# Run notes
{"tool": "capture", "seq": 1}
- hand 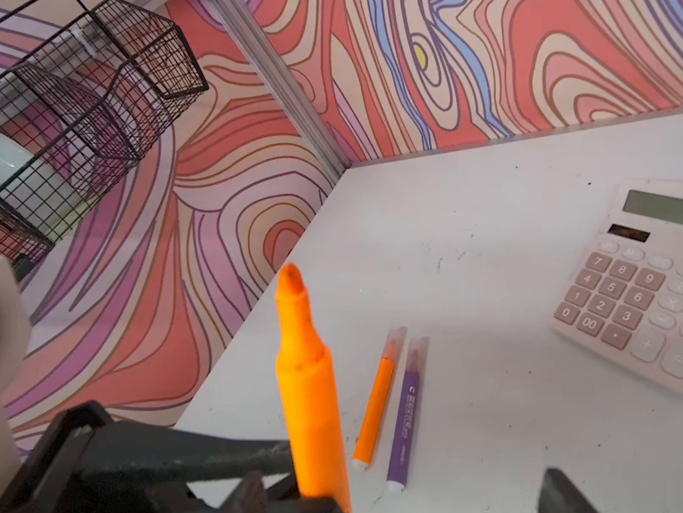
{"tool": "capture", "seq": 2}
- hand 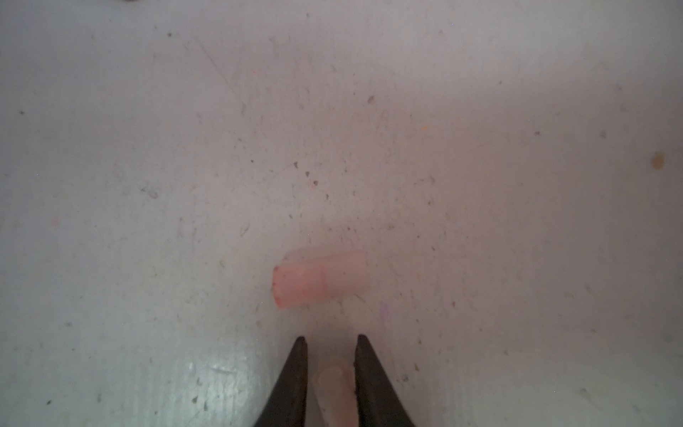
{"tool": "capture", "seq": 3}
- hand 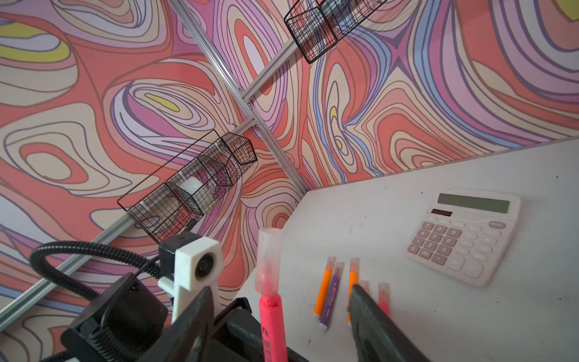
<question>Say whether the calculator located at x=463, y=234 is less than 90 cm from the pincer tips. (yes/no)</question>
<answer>Yes.</answer>
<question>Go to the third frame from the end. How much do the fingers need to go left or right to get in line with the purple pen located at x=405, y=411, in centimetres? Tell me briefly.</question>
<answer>It comes to 1.2 cm right.</answer>
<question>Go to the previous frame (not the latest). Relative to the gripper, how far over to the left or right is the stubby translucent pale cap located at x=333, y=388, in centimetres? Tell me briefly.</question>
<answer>0.3 cm right, more or less.</answer>
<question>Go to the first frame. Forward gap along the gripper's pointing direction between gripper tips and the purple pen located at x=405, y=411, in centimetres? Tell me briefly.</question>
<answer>I'd say 21.9 cm.</answer>
